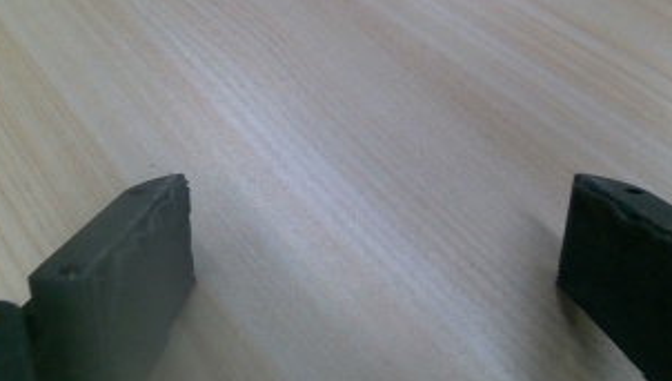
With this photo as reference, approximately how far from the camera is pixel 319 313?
0.334 ft

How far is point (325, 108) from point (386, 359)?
6.2 centimetres

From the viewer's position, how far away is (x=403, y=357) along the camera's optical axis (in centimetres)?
9.8

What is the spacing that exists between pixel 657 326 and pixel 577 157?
0.189 feet

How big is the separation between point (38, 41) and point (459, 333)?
136 millimetres

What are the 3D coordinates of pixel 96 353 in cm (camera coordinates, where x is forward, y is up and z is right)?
(6.2, -2.1, -3.1)

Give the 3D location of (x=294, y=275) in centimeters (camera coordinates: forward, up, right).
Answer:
(10.5, -1.8, -0.9)

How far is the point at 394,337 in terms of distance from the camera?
0.10m

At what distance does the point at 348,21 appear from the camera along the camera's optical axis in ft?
0.45

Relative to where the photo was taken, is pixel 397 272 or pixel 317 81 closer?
pixel 397 272

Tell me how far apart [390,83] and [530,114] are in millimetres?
37

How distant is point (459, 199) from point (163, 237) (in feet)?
0.22

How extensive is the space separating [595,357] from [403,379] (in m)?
0.04

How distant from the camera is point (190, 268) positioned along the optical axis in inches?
4.07

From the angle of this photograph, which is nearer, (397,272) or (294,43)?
(397,272)

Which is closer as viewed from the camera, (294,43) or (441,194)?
(441,194)

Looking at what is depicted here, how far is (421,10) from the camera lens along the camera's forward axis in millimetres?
140

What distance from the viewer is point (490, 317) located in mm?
101

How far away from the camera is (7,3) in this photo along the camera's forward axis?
0.14m

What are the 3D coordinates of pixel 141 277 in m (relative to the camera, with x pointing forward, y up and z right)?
(0.072, -0.013, -0.029)

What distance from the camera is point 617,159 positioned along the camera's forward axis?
0.12m
